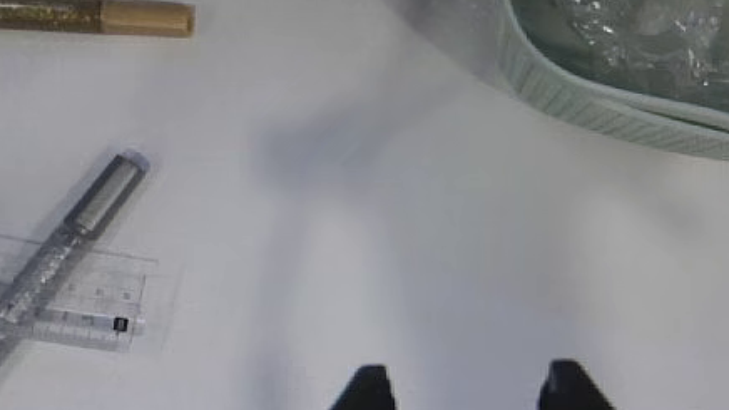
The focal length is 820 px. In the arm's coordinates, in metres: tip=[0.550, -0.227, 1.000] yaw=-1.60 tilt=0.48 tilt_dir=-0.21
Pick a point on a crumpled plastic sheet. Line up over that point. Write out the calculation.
Crumpled plastic sheet: at (636, 7)
Spot straight below the gripper: (405, 301)
Error right in the image: about 0.088 m
Error up in the image: about 0.115 m
Image right, in the arm's axes = (cos(yaw), sin(yaw)) = (cos(-1.60), sin(-1.60)) = (-0.029, -1.000)
Image up, in the arm's axes = (-sin(yaw), cos(yaw)) = (1.000, -0.029)
Move = error right * image right + error up * image up = 0.088 * (-0.029, -1.000) + 0.115 * (1.000, -0.029) = (0.112, -0.091) m
Goal = tip + move = (0.550, -0.227) + (0.112, -0.091) = (0.662, -0.318) m
Distance to move = sqrt(0.112^2 + (-0.091)^2) = 0.144 m
Lined up before the move (within 0.02 m)? 0.144 >= 0.02, so no
